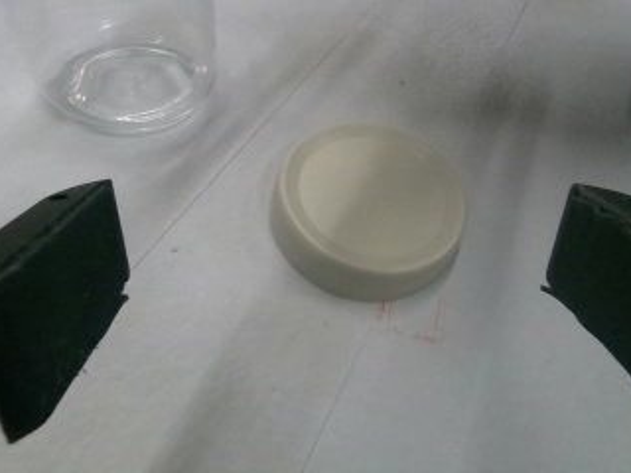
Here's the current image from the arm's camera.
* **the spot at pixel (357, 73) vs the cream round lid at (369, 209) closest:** cream round lid at (369, 209)
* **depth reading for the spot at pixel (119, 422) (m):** 0.137
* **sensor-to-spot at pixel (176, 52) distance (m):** 0.236
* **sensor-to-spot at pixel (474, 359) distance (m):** 0.168
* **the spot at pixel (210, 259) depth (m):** 0.173
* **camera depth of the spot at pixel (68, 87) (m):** 0.209
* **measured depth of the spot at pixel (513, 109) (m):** 0.254
